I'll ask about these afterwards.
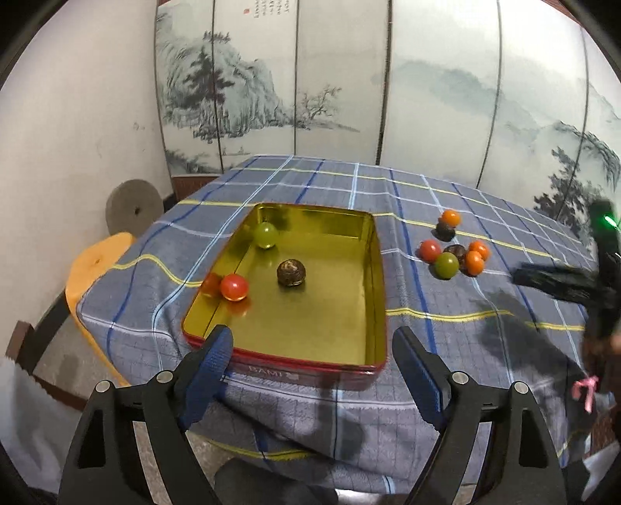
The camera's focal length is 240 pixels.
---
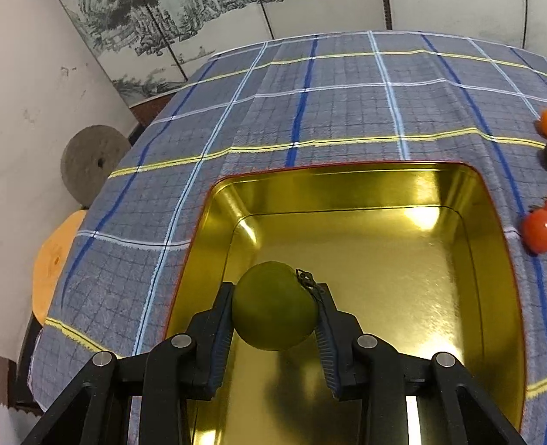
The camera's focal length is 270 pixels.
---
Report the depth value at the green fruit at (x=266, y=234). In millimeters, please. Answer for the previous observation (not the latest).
322 millimetres.
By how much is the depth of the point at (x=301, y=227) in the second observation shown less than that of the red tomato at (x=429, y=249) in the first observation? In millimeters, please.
123 millimetres.
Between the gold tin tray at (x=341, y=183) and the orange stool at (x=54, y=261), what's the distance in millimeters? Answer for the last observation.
750 millimetres.
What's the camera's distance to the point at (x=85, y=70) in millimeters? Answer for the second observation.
1073 millimetres.
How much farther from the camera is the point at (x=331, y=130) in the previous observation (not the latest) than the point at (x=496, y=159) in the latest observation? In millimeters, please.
852 millimetres.
